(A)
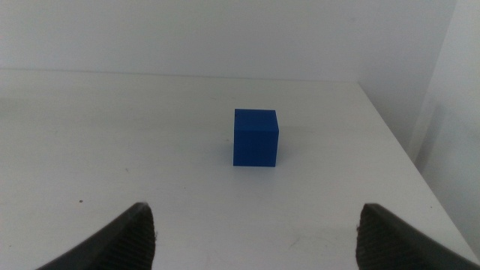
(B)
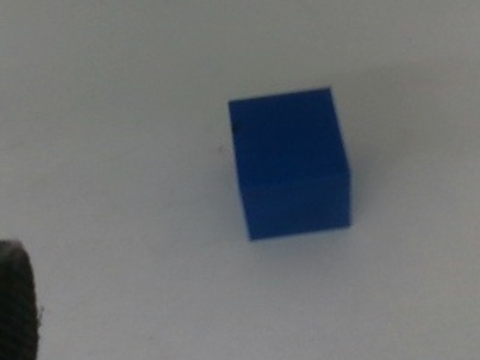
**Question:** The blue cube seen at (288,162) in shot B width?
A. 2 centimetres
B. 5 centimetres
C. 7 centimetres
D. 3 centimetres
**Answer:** B. 5 centimetres

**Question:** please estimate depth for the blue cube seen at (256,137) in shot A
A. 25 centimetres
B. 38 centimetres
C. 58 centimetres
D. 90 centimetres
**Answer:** B. 38 centimetres

